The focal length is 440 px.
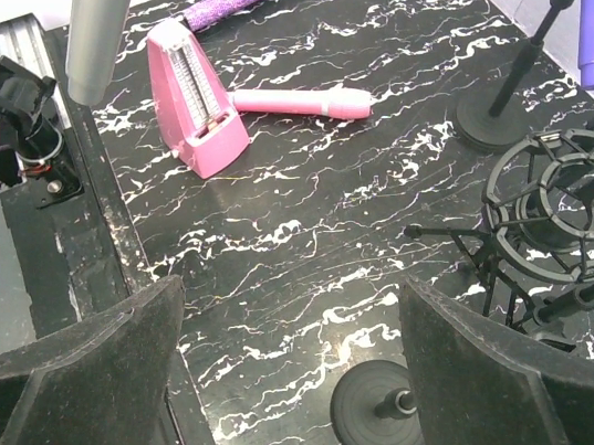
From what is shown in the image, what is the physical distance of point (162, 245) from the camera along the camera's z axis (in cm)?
57.4

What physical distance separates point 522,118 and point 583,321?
299 millimetres

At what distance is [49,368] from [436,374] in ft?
0.285

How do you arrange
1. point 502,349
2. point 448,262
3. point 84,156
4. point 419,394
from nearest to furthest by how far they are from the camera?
point 502,349
point 419,394
point 448,262
point 84,156

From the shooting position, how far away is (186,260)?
564 mm

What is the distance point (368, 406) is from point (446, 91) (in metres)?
0.486

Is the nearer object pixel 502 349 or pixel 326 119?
pixel 502 349

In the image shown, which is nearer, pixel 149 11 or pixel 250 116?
pixel 250 116

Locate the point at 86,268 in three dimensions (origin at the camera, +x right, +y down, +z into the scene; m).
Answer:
(-0.276, 0.061, 0.564)

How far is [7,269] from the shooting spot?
1.851 feet

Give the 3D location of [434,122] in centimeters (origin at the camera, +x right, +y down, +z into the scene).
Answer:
(20.6, -15.1, 65.4)

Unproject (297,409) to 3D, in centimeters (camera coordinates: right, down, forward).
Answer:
(0.0, 20.9, 48.1)

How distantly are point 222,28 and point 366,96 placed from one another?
1.005 ft

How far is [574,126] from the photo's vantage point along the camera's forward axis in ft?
2.115

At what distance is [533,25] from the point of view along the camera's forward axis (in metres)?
0.717

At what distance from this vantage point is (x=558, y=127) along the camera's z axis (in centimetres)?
64.4

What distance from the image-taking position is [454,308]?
0.361 feet

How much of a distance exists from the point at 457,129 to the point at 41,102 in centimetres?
57.7

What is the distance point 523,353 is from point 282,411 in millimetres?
445

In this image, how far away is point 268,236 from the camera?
0.576m

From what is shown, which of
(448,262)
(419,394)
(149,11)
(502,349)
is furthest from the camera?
(149,11)

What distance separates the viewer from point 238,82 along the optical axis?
69.8 cm

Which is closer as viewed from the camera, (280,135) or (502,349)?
(502,349)
